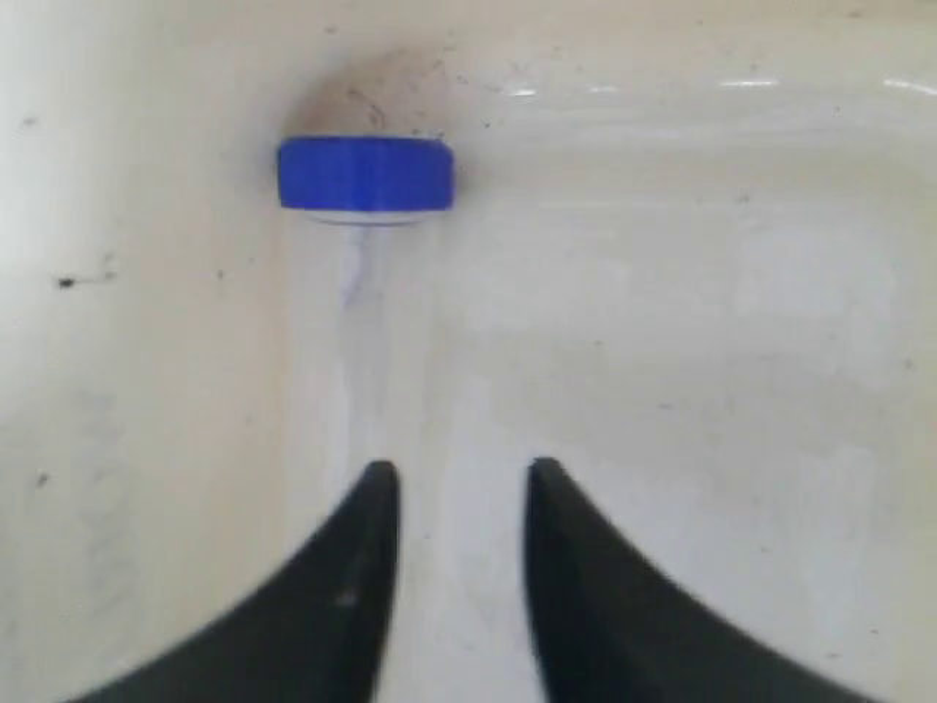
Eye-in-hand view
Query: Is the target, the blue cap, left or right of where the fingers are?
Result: Left.
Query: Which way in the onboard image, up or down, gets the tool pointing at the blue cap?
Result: Up.
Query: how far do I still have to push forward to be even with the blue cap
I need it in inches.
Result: 1.0 inches.
